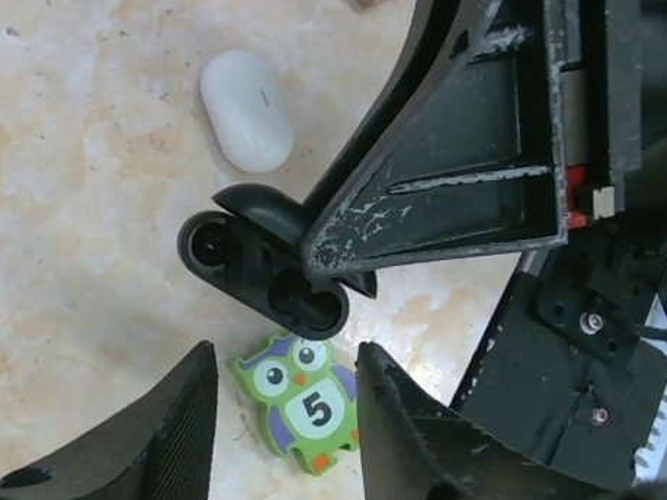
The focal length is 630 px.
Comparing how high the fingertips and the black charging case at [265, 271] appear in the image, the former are lower.
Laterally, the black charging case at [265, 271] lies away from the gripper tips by 8 mm to the left.
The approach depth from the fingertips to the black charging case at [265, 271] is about 60 mm.
